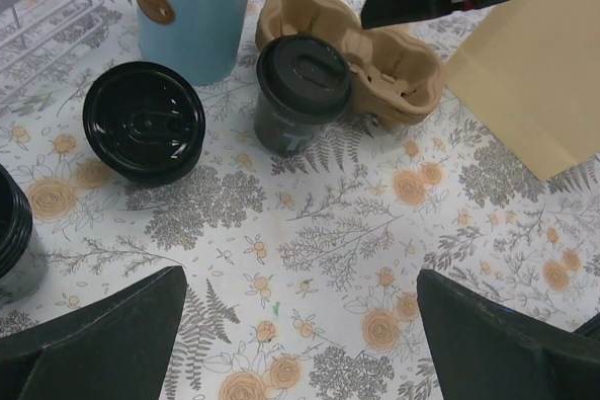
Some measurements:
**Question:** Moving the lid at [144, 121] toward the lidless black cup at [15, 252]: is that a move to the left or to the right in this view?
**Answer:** Left

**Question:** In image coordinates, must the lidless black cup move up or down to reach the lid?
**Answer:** Up

